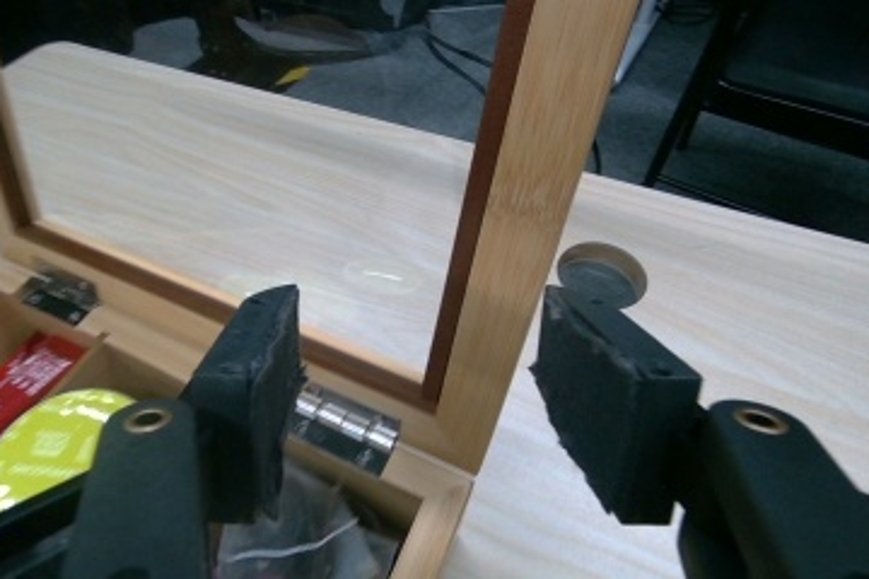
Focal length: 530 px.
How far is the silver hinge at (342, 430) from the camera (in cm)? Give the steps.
True size ≈ 1.7 cm
Edge pixels: (332, 452), (355, 404)
Apparent size = sqrt((355 - 332)^2 + (452 - 404)^2) = 53 px
Distance = focal length * true size / apparent size = 530 * 1.7 / 53 = 17.0 cm
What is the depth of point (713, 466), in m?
0.061
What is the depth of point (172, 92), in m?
0.444
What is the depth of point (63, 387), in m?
0.192
